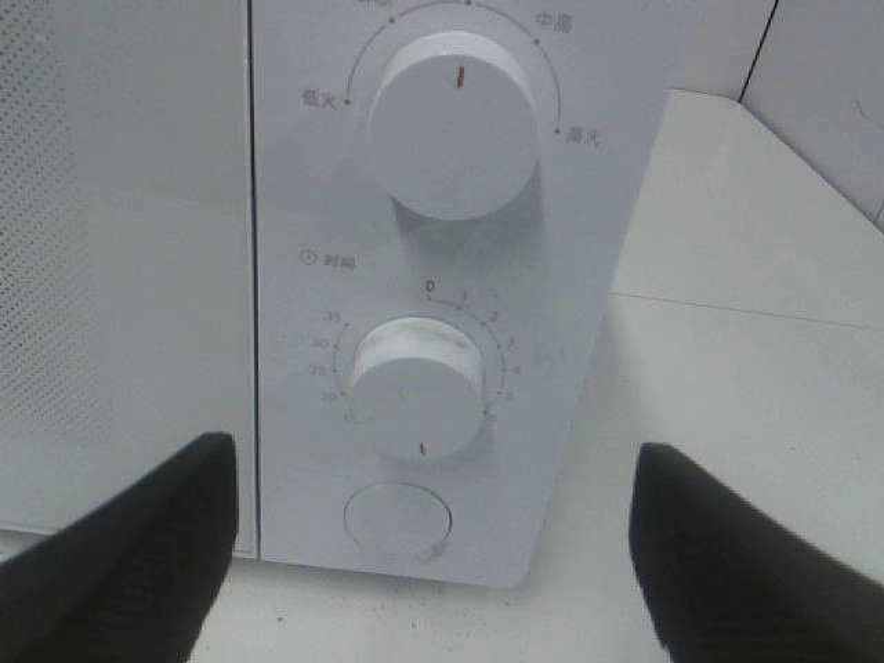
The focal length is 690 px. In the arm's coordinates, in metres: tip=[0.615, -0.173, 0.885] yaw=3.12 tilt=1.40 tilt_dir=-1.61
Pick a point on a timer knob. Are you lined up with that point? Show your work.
Timer knob: at (415, 387)
Going straight down, the gripper lands: below the picture
Offset right in the picture ≈ -0.003 m
Offset up in the picture ≈ 0.054 m
Picture right, in the arm's axes = (cos(yaw), sin(yaw)) = (cos(3.12), sin(3.12)) = (-1.000, 0.022)
Picture up, in the arm's axes = (-sin(yaw), cos(yaw)) = (-0.022, -1.000)
Move = offset right × picture right + offset up × picture up = -0.003 × (-1.000, 0.022) + 0.054 × (-0.022, -1.000) = (0.002, -0.054) m
New position = tip + move = (0.615, -0.173) + (0.002, -0.054) = (0.617, -0.227) m
Length of the move = √(0.002² + (-0.054)²) = 0.054 m
Lined up (within 0.02 m)? 0.054 ≥ 0.02, so no
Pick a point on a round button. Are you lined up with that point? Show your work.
Round button: at (398, 520)
Going straight down, the gripper lands: below the picture
Offset right in the picture ≈ -0.001 m
Offset up in the picture ≈ 0.070 m
Picture right, in the arm's axes = (cos(yaw), sin(yaw)) = (cos(3.12), sin(3.12)) = (-1.000, 0.022)
Picture up, in the arm's axes = (-sin(yaw), cos(yaw)) = (-0.022, -1.000)
Move = offset right × picture right + offset up × picture up = -0.001 × (-1.000, 0.022) + 0.070 × (-0.022, -1.000) = (-0.001, -0.070) m
New position = tip + move = (0.615, -0.173) + (-0.001, -0.070) = (0.614, -0.243) m
Length of the move = √((-0.001)² + (-0.070)²) = 0.070 m
Lined up (within 0.02 m)? 0.070 ≥ 0.02, so no
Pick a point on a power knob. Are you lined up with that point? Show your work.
Power knob: at (453, 127)
Going straight down, the gripper lands: below the picture
Offset right in the picture ≈ -0.004 m
Offset up in the picture ≈ 0.053 m
Picture right, in the arm's axes = (cos(yaw), sin(yaw)) = (cos(3.12), sin(3.12)) = (-1.000, 0.022)
Picture up, in the arm's axes = (-sin(yaw), cos(yaw)) = (-0.022, -1.000)
Move = offset right × picture right + offset up × picture up = -0.004 × (-1.000, 0.022) + 0.053 × (-0.022, -1.000) = (0.003, -0.053) m
New position = tip + move = (0.615, -0.173) + (0.003, -0.053) = (0.618, -0.226) m
Length of the move = √(0.003² + (-0.053)²) = 0.053 m
Lined up (within 0.02 m)? 0.053 ≥ 0.02, so no
